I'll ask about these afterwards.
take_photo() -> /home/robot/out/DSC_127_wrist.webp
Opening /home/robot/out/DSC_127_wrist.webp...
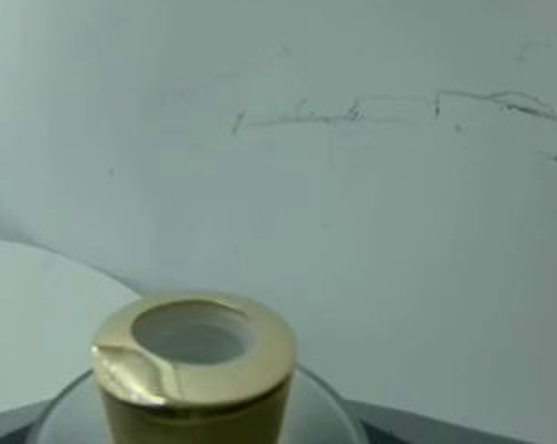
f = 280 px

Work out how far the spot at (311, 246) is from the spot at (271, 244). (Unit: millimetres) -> 30 millimetres
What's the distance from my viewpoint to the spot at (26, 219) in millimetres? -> 367 millimetres
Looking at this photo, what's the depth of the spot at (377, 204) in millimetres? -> 176 millimetres
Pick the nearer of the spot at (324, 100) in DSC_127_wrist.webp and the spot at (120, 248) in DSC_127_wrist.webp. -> the spot at (324, 100) in DSC_127_wrist.webp
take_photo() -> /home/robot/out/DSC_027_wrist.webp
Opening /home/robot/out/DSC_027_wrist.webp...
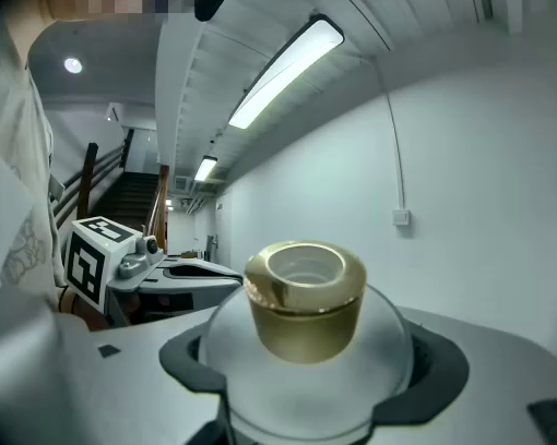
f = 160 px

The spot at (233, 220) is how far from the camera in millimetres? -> 2974 millimetres
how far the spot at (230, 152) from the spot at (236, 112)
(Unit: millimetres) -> 1548 millimetres
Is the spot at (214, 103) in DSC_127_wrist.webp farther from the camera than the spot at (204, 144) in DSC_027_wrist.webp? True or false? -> false
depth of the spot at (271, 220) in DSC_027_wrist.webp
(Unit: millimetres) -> 1886 millimetres
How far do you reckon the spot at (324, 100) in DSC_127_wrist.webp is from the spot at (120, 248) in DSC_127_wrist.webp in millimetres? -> 247 millimetres
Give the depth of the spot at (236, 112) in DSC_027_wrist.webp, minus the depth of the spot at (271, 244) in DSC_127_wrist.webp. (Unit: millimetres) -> 990 millimetres
